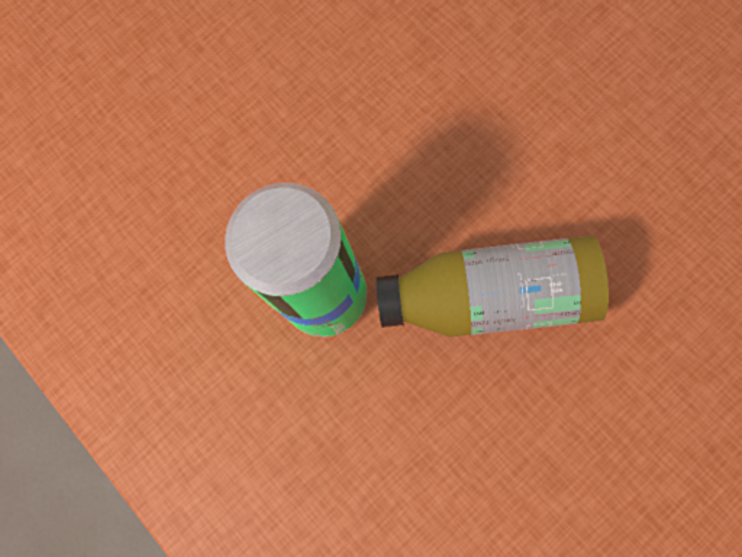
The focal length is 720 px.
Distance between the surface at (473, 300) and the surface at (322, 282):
4.2 inches
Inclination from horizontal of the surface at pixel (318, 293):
90 deg
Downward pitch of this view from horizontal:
76 deg
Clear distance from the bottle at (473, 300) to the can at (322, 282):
0.3 inches
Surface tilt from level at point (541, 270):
6 deg
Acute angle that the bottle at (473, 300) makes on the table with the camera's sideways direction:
5 deg
